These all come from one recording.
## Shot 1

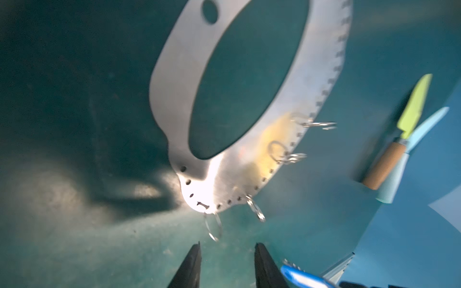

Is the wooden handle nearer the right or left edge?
right
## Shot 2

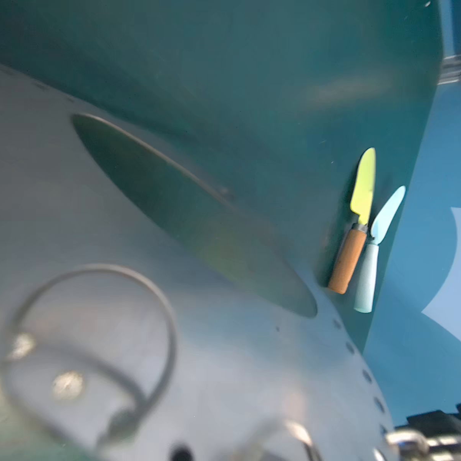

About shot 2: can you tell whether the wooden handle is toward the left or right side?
right
